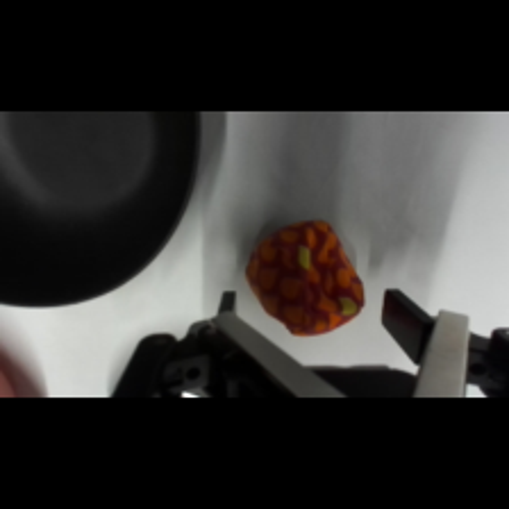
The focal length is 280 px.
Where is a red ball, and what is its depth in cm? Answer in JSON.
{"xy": [305, 276], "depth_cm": 14.2}
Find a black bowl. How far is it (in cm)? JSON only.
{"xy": [80, 205], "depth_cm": 17.3}
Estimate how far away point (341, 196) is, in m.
0.17
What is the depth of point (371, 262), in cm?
18.0
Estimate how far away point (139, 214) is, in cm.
16.4
